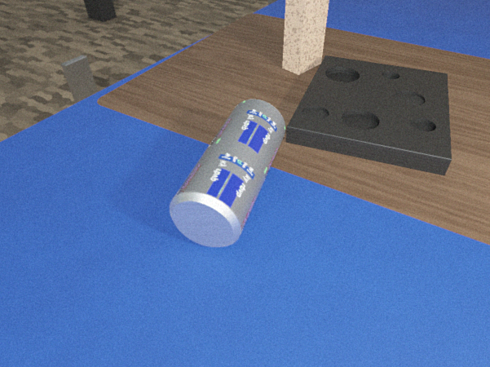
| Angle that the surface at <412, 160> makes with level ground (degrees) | 90 |
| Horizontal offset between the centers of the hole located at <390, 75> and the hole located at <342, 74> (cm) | 6 |
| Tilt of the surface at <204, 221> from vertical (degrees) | 0 |
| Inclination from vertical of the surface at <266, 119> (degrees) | 58 |
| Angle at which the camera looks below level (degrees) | 42 |
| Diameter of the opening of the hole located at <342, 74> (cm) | 4 |
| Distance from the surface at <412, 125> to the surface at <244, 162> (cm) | 20 |
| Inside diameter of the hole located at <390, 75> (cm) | 2 |
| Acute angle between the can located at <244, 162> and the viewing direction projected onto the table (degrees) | 20 |
